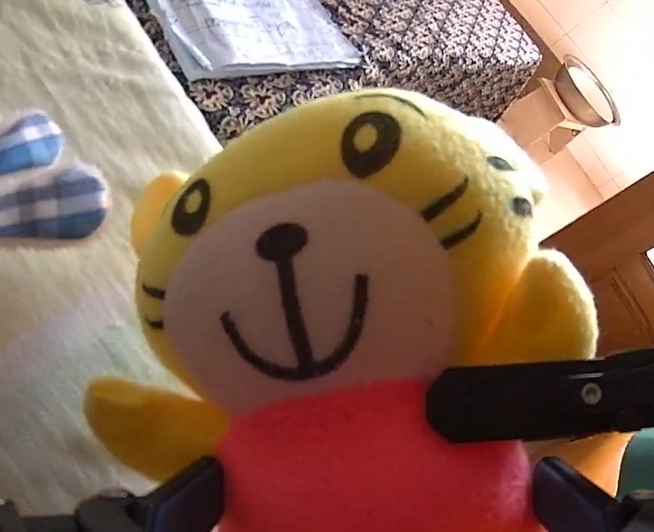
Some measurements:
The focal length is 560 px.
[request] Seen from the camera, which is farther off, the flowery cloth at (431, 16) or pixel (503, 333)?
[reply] the flowery cloth at (431, 16)
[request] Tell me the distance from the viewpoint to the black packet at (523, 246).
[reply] can't see any black packet
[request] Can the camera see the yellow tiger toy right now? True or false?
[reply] true
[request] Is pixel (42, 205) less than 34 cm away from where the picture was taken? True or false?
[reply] true
